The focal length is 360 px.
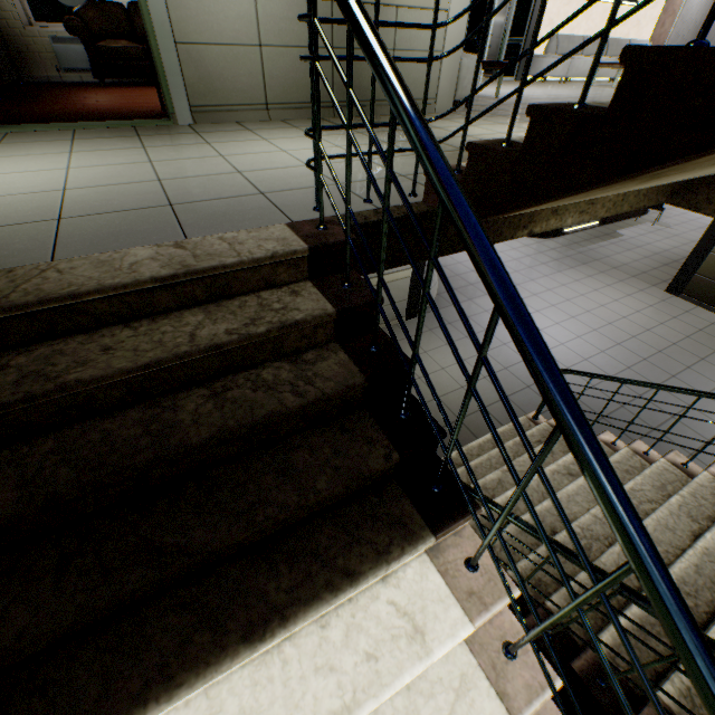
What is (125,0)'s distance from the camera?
6.27 metres

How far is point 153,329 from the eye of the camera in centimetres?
138

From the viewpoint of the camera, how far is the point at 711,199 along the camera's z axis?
2.90m

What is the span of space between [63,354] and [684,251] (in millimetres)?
14090

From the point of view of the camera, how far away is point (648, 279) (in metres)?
8.91

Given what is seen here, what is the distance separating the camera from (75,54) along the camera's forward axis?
6.27 m

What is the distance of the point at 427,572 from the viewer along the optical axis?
140 centimetres

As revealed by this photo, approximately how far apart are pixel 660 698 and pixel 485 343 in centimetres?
247

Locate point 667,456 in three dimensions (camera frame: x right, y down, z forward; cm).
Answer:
(323, 103, 372)

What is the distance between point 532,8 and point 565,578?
561 inches

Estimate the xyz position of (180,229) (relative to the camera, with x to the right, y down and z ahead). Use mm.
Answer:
(-831, -600, 1677)

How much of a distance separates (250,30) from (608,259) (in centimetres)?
1001

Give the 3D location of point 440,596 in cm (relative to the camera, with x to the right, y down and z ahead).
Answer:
(31, 90, 134)

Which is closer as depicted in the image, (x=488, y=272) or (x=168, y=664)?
(x=488, y=272)

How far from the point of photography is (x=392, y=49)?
168 inches

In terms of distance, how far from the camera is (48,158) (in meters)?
2.56

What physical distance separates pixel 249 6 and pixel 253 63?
0.43m

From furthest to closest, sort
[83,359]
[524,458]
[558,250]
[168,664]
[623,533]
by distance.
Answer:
[558,250] > [524,458] > [83,359] > [168,664] > [623,533]

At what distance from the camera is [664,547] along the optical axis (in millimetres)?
2859

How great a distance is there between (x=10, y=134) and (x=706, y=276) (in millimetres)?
11562

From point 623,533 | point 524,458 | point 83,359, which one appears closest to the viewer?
point 623,533

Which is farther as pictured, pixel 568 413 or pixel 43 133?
pixel 43 133

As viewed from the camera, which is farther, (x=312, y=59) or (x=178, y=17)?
(x=178, y=17)
